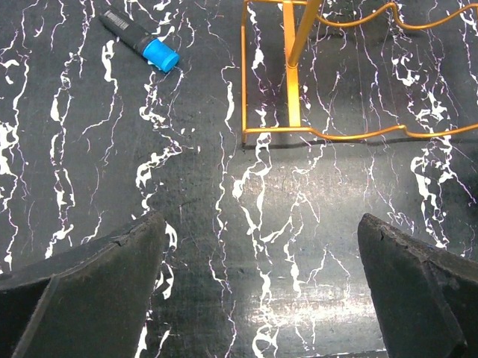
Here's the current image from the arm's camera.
Q: Which way is the blue-capped marker @ 144,42 from the fingertips, left or right, and how far? Answer in a sentence.
A: It's 136mm to the left.
Q: Forward distance along the gripper's pointing direction, fingertips to the blue-capped marker @ 144,42? Tell me briefly.
A: Approximately 276mm.
